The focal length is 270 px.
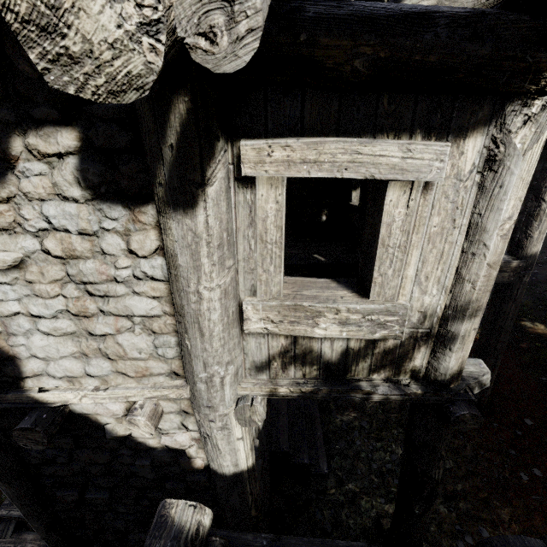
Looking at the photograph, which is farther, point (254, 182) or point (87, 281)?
point (87, 281)

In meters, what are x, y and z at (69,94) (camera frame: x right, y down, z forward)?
(-1.26, -1.11, 1.70)

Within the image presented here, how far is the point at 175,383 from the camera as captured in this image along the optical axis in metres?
2.57

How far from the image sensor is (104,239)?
6.85 ft

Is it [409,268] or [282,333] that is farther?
[282,333]

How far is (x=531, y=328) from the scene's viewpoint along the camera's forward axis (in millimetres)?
7363

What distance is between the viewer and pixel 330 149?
177 centimetres

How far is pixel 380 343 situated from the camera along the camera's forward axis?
2504 mm

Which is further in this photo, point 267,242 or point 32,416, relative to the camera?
point 32,416

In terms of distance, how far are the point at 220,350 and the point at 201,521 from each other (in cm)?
118

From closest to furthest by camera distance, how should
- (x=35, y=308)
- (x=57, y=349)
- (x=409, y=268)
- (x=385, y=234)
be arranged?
(x=385, y=234) → (x=409, y=268) → (x=35, y=308) → (x=57, y=349)

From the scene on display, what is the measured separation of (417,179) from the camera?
1818mm

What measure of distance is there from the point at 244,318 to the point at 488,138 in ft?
7.07

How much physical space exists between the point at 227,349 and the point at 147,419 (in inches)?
40.8

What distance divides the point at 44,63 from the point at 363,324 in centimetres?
239

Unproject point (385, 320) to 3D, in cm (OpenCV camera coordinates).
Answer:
(93, 40, 229)

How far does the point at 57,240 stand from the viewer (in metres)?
2.12

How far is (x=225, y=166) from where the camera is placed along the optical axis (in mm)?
1870

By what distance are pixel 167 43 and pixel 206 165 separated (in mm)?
756

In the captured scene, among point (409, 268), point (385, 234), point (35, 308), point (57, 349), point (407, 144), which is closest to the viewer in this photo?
point (407, 144)

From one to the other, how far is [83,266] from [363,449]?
252 inches

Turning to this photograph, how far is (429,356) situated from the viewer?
2.55 metres

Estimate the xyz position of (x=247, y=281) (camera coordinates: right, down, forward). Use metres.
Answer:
(-0.22, 0.07, 2.31)
